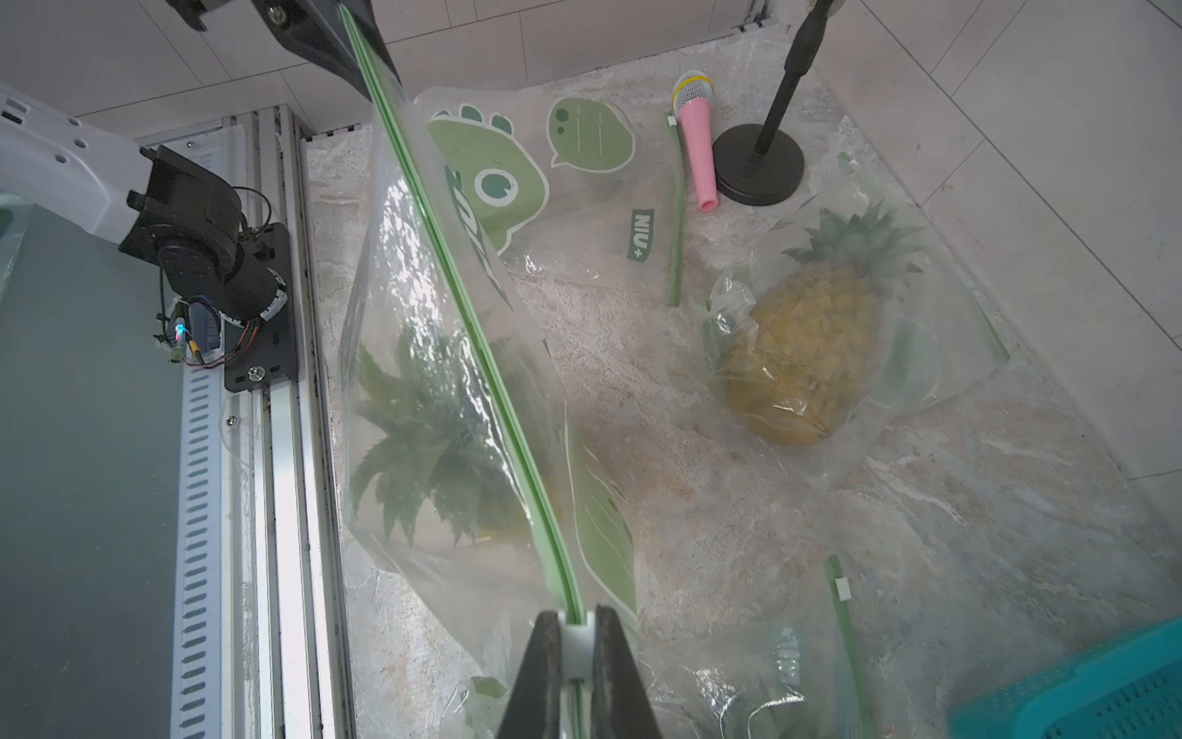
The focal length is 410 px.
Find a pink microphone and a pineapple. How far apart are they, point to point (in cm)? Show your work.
Pink microphone: pixel (695, 88), depth ≈ 51.7 cm
Pineapple: pixel (798, 367), depth ≈ 31.4 cm
Difference in the image plane ≈ 33.7 cm
Depth difference = 51.7 - 31.4 = 20.3 cm
Straight-line distance = sqrt(difference in the image plane^2 + depth difference^2) = sqrt(33.7^2 + 20.3^2) = 39.3 cm
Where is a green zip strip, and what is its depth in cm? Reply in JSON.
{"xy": [831, 563], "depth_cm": 35.9}
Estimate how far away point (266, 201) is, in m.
0.53
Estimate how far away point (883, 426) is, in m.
0.41
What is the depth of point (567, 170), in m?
0.46
